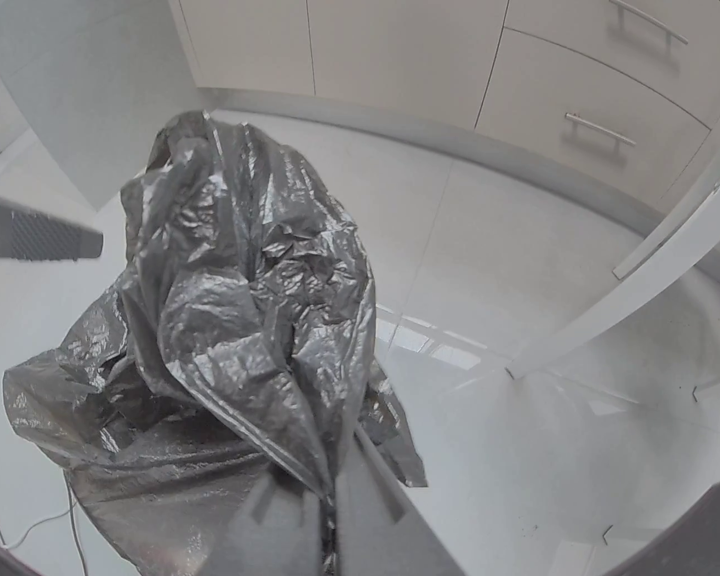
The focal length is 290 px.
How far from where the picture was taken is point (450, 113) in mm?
529

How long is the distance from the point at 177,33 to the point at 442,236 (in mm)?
868

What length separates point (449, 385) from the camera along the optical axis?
0.410m

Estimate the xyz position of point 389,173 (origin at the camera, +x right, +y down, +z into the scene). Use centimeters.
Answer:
(7.1, -25.7, 62.4)

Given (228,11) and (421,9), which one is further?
(228,11)

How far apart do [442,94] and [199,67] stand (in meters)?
0.663

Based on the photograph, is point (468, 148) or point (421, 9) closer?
point (421, 9)

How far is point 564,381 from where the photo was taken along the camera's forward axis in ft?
1.359

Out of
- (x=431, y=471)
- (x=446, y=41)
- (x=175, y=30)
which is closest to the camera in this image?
(x=431, y=471)

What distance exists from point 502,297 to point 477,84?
0.398 meters

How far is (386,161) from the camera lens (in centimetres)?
64.6

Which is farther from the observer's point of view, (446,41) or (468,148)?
(468,148)

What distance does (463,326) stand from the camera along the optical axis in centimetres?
45.6

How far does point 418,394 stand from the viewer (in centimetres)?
40.3

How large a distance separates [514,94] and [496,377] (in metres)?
0.499

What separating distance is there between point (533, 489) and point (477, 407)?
0.151 meters

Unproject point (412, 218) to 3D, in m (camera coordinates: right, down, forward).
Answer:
(0.106, -0.137, 0.561)

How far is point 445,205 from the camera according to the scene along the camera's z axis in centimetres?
58.3

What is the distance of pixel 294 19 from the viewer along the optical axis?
0.441 metres

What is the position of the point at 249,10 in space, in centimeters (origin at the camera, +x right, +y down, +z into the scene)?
(-22.6, -60.8, 43.4)

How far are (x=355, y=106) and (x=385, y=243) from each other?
0.396 meters

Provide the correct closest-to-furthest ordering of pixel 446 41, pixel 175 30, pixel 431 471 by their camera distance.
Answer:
1. pixel 431 471
2. pixel 446 41
3. pixel 175 30

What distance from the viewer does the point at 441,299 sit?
47.7 cm
